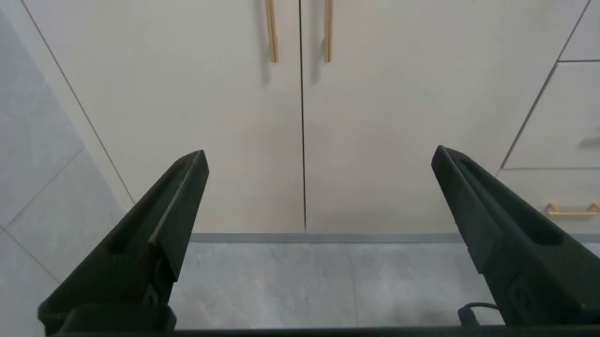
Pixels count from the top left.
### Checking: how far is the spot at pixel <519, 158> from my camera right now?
~594 mm

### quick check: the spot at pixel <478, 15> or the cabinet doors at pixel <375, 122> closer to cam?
the spot at pixel <478, 15>

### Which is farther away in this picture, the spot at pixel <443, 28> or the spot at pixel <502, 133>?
the spot at pixel <502, 133>

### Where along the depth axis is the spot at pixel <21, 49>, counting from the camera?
~445 mm

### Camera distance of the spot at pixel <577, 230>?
~744 mm

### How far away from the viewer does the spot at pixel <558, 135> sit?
~558 mm

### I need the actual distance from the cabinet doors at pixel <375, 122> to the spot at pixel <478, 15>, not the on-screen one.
~210 mm

